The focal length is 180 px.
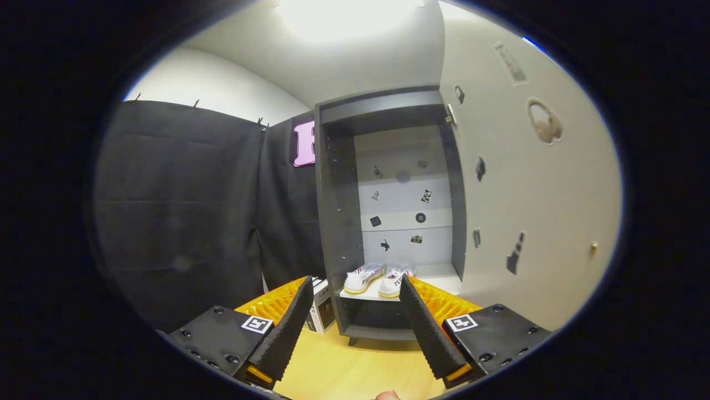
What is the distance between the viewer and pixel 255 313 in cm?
7.5

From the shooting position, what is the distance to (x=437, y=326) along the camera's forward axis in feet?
0.221

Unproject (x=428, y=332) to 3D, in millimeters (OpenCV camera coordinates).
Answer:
(37, 78, 71)

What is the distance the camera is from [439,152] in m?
0.724

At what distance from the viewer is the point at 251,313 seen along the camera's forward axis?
0.073m

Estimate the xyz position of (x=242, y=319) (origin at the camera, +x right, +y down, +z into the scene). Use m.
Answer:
(-0.059, 0.065, 0.060)

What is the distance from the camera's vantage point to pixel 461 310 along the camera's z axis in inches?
3.08

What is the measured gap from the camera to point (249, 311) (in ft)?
0.246

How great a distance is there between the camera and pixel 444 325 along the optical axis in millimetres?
66

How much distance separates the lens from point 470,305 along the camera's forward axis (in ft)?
0.265
